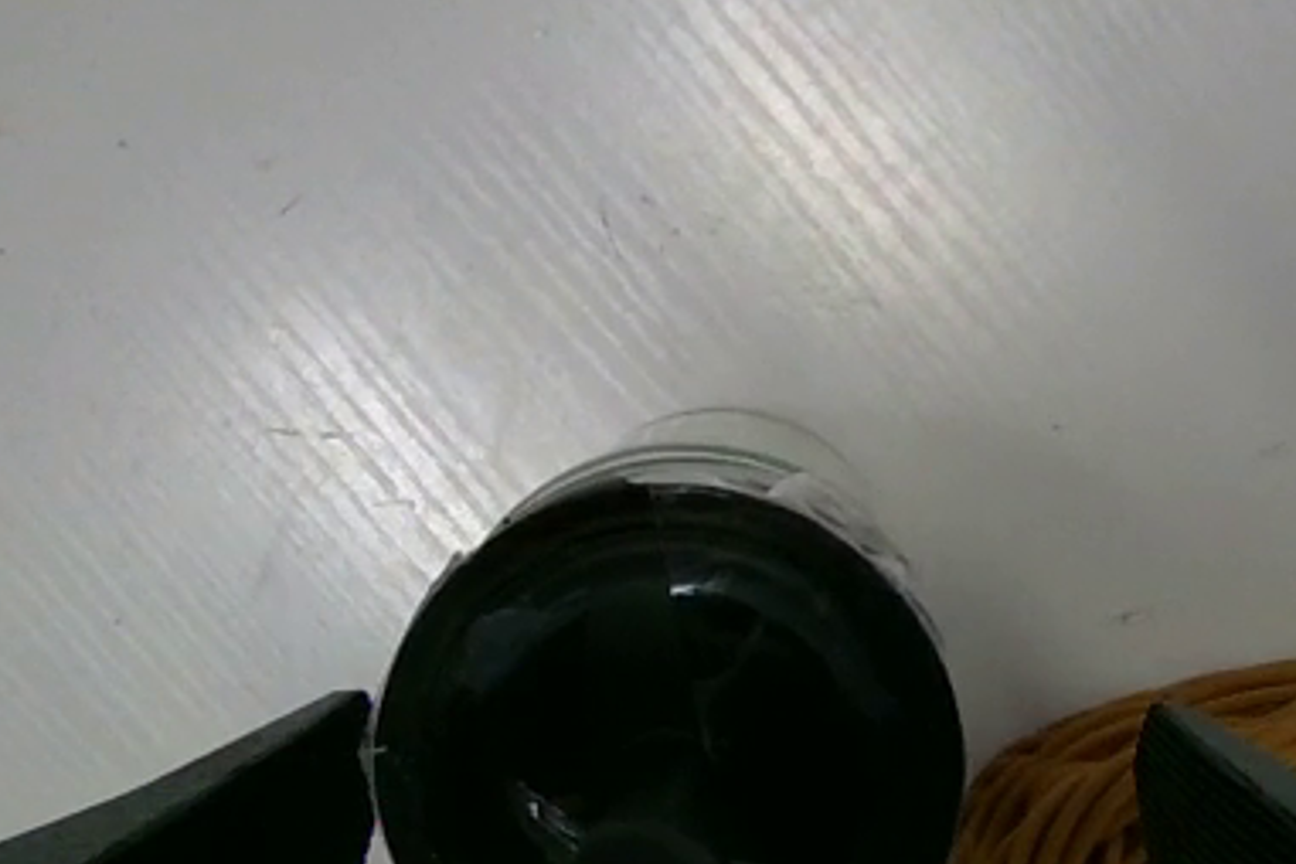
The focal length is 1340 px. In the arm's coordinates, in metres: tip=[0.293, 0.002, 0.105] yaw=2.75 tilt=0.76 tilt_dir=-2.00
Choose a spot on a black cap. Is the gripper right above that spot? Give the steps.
Black cap: at (668, 760)
Where the gripper would land: (751, 721)
Gap right in the image ~ -0.008 m
Gap up in the image ~ 0.001 m
Image right, in the arm's axes = (cos(yaw), sin(yaw)) = (cos(2.75), sin(2.75)) = (-0.924, 0.382)
Image up, in the arm's axes = (-sin(yaw), cos(yaw)) = (-0.382, -0.924)
Move = gap right * image right + gap up * image up = -0.008 * (-0.924, 0.382) + 0.001 * (-0.382, -0.924) = (0.007, -0.004) m
New position = tip + move = (0.293, 0.002) + (0.007, -0.004) = (0.300, -0.002) m
Length of the move = sqrt(0.007**2 + (-0.004)**2) = 0.008 m
Lined up (within 0.02 m)? 0.008 < 0.02, so yes
